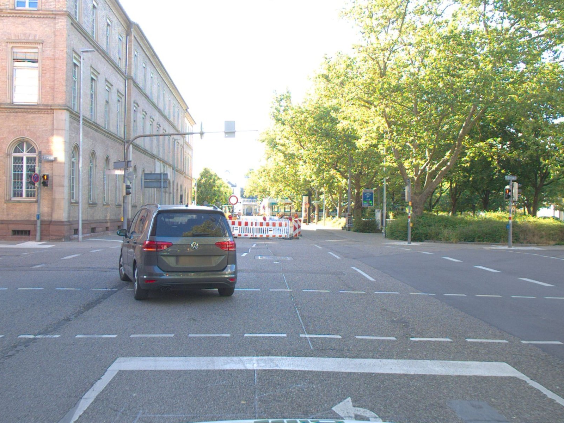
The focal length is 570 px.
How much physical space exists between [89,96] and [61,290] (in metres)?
21.4

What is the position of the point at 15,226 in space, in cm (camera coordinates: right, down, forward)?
(-1232, 66, 2606)

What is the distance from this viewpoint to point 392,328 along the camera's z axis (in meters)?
7.68

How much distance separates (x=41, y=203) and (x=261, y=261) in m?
13.9

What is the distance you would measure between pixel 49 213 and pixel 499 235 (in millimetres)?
23020

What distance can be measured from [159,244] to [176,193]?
51025 millimetres

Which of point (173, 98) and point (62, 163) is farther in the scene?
point (173, 98)

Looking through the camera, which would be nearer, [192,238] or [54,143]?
[192,238]

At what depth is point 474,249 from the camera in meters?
26.0

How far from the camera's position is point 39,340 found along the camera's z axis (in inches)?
267

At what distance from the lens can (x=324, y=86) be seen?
35.5 meters

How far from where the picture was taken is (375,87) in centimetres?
2984

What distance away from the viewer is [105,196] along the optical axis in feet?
113

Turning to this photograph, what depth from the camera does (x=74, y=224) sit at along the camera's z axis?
2756cm

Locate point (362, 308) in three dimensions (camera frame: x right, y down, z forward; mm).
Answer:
(1296, 1489, 9237)

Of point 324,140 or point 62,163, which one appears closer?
point 62,163

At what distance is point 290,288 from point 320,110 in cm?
3897

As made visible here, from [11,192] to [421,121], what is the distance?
2197 centimetres

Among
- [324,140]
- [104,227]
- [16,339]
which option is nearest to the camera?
[16,339]

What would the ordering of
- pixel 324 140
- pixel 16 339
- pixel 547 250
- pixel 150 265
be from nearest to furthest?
1. pixel 16 339
2. pixel 150 265
3. pixel 547 250
4. pixel 324 140

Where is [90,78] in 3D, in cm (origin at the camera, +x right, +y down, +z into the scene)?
(-1025, -677, 3022)

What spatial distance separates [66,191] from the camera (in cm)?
2615

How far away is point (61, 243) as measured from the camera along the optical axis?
26.0m
